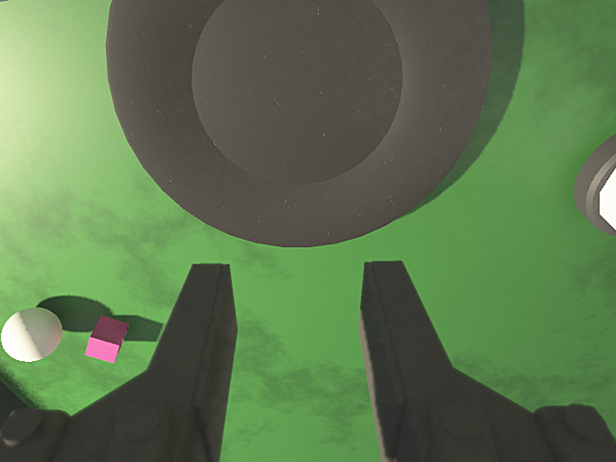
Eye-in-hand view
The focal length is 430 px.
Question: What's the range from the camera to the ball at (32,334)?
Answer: 14.7 in

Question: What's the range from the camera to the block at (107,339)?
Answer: 15.7 in

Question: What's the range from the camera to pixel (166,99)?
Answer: 11.3 in

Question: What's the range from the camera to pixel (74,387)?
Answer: 18.8 in

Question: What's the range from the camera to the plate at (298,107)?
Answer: 11.7 in

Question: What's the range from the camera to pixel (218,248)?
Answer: 14.6 in

